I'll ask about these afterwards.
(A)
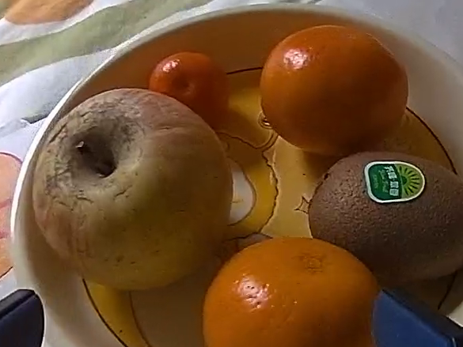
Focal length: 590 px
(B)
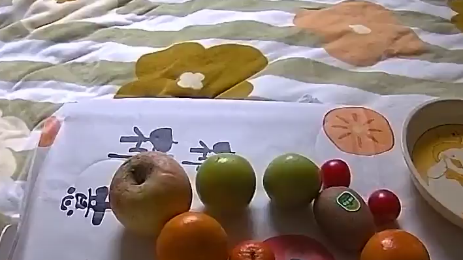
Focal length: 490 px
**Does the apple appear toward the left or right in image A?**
left

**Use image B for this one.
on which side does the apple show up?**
left

